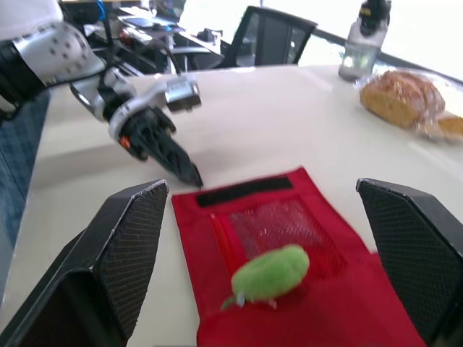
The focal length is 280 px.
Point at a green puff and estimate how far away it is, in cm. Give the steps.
Pixel: (277, 271)
Edges: (234, 293), (307, 257)
Span in the image = sqrt((307 - 234)^2 + (293 - 257)^2) = 81 px
Real span: about 6.6 cm
Distance = focal length * real span / span in the image = 280 * 6.6 / 81 = 22.8 cm
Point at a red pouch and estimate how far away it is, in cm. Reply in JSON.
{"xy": [215, 242], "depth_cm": 28.0}
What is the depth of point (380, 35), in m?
0.617
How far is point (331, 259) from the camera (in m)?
0.270
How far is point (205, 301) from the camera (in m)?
0.233
